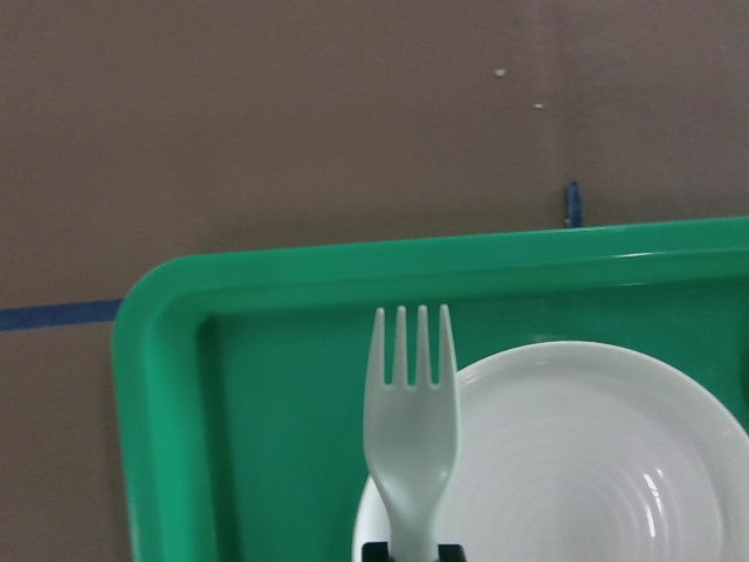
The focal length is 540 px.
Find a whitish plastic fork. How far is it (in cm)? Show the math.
Pixel: (409, 427)
Edge pixels: (363, 433), (458, 433)
Apparent size = 458 - 363 = 95 px
Physical size ≈ 2.6 cm
Distance = focal length · physical size / apparent size = 540 · 2.6 / 95 = 14.8 cm
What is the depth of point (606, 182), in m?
0.27
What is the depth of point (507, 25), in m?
0.27
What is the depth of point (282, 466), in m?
0.25
